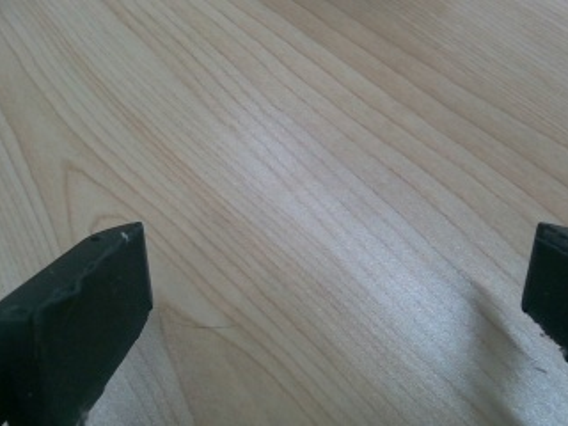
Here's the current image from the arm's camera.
Find the distance between the spot at pixel (426, 240) and the spot at pixel (160, 329).
[A] 8.5 cm [B] 5.8 cm [C] 3.9 cm

A

What's the depth of the spot at pixel (48, 20) in this frame?
[A] 9.1 cm [B] 19.4 cm [C] 4.3 cm

B

In the actual world, the spot at pixel (332, 409) is how far from the spot at pixel (567, 112)?
[A] 7.4 cm [B] 12.7 cm

B

Is the spot at pixel (22, 103) or the spot at pixel (203, 318) the nearer one?
[A] the spot at pixel (22, 103) [B] the spot at pixel (203, 318)

B

What depth does the camera see the spot at pixel (332, 409) at?
[A] 10.0 cm [B] 16.8 cm

A

What's the range from the camera to the spot at pixel (426, 240)?
[A] 7.6 cm [B] 11.7 cm

B

how far is it the spot at pixel (203, 318) to the spot at pixel (22, 103)
[A] 13.0 cm [B] 8.5 cm [C] 19.8 cm [D] 30.2 cm

A

